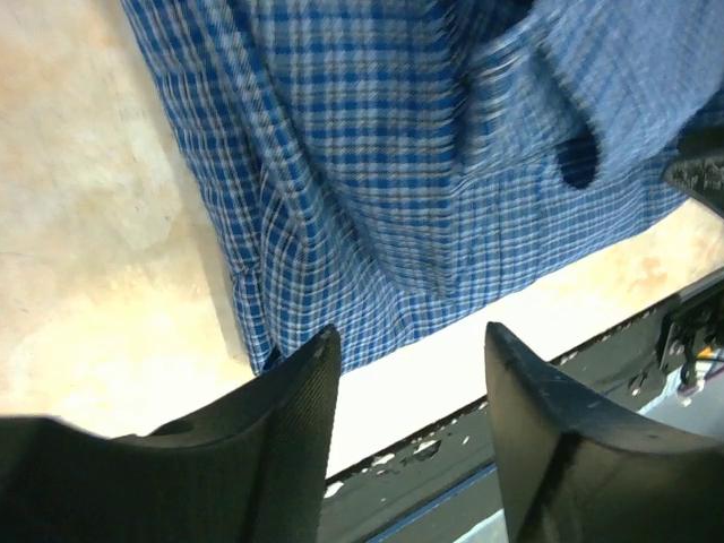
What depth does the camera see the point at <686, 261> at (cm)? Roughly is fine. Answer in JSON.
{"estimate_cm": 38}
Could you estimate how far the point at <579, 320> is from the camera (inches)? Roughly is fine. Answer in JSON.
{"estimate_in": 13}
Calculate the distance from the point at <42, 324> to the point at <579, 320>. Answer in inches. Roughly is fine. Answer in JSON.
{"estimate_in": 12}
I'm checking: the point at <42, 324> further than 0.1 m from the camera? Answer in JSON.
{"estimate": true}
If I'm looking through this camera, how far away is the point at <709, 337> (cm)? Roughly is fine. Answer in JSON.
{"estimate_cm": 43}
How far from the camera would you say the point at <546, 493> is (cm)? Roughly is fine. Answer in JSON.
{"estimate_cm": 8}
